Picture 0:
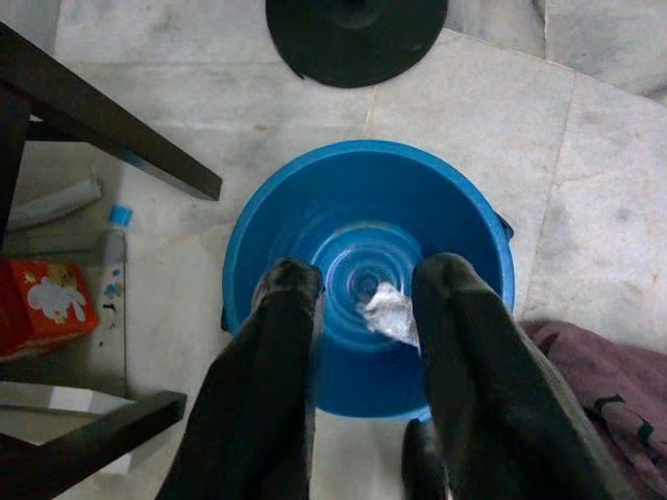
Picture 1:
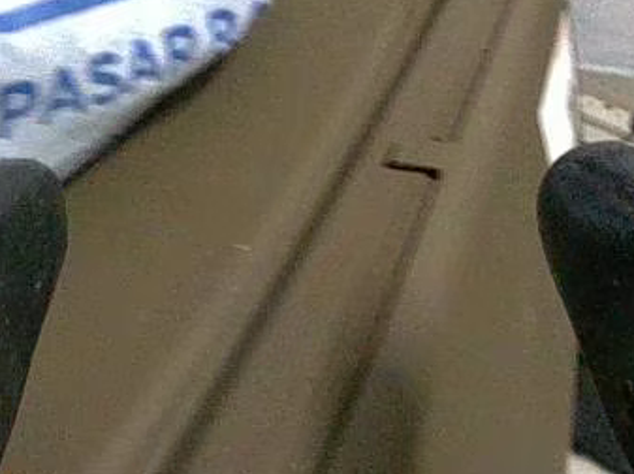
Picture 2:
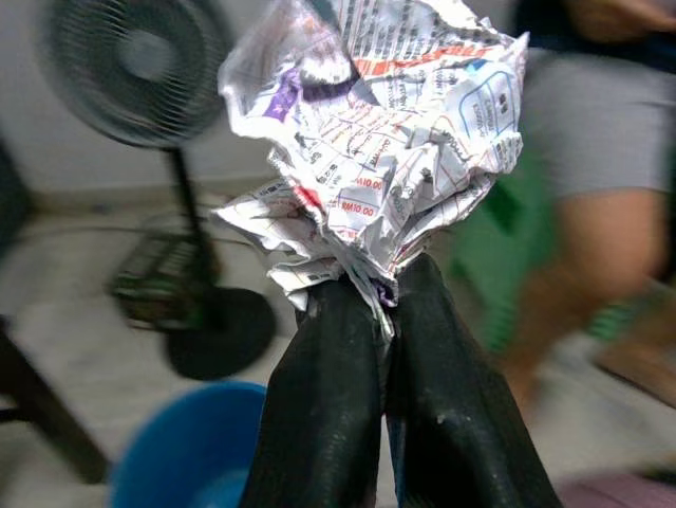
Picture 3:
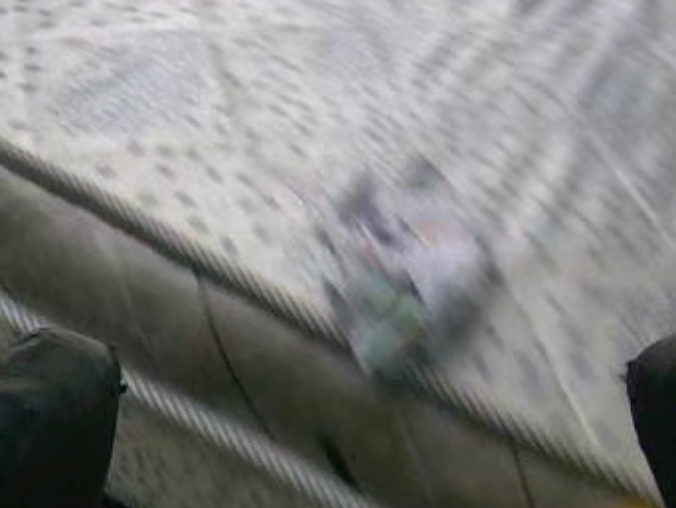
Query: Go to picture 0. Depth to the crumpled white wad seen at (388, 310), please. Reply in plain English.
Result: The estimated depth of the crumpled white wad seen at (388, 310) from the camera is 599 millimetres.
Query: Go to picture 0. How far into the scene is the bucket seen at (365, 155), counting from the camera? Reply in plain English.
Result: From where the picture was taken, the bucket seen at (365, 155) is about 404 millimetres away.
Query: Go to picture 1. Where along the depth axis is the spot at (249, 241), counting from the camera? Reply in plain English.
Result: The spot at (249, 241) is at a depth of 215 millimetres.
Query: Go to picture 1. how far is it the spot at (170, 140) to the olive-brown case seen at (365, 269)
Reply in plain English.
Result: The straight-line distance between the spot at (170, 140) and the olive-brown case seen at (365, 269) is 98 millimetres.
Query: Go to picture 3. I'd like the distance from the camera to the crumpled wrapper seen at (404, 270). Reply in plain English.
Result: As far as I can tell, the crumpled wrapper seen at (404, 270) is 328 millimetres from the camera.
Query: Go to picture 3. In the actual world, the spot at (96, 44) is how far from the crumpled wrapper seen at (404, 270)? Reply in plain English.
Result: The segment joining the spot at (96, 44) and the crumpled wrapper seen at (404, 270) has a length of 230 millimetres.
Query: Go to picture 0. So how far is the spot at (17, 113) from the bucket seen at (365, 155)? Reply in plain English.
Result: Measured in 3D, the distance from the spot at (17, 113) to the bucket seen at (365, 155) is 274 millimetres.
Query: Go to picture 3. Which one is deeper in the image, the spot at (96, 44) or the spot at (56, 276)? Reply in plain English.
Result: Between the spot at (96, 44) and the spot at (56, 276), the one that lies farther from the camera is the spot at (96, 44).
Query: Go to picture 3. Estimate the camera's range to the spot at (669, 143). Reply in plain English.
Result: The distance from the camera to the spot at (669, 143) is 457 millimetres.
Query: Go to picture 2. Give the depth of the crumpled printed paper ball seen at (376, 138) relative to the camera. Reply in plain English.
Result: The camera is separated from the crumpled printed paper ball seen at (376, 138) by 93 millimetres.
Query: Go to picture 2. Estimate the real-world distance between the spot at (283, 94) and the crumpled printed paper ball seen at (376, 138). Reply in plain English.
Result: The actual distance between the spot at (283, 94) and the crumpled printed paper ball seen at (376, 138) is close to 25 millimetres.
